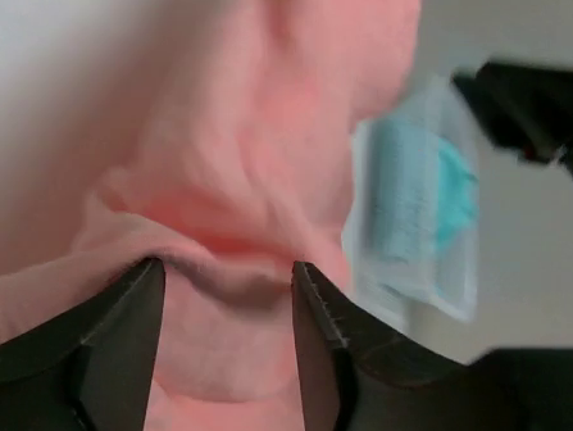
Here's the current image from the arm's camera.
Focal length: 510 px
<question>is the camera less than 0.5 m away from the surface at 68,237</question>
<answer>yes</answer>
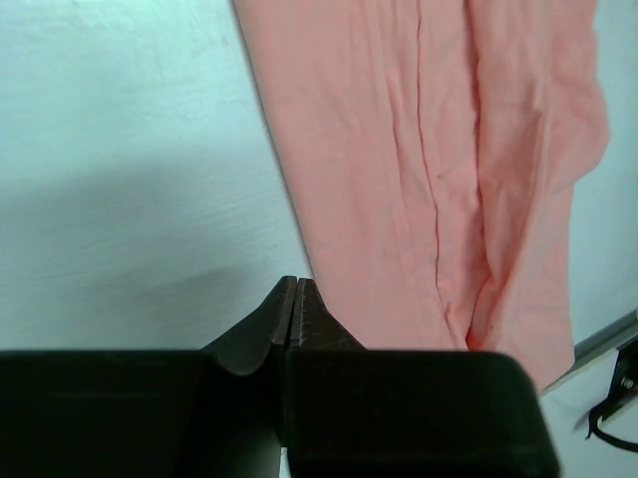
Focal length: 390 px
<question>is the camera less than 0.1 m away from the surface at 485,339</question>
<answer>no</answer>
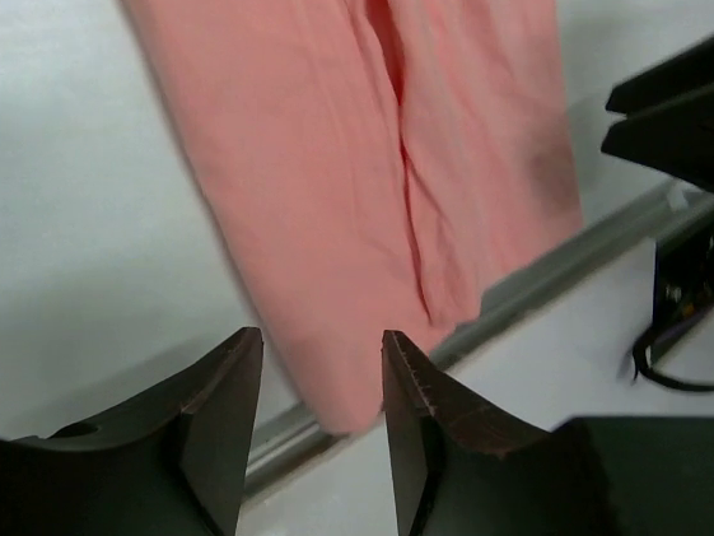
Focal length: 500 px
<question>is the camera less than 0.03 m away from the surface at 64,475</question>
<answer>no</answer>
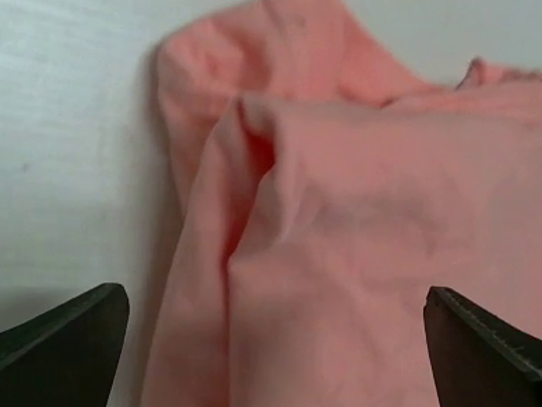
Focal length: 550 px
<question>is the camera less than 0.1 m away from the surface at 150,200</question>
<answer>no</answer>
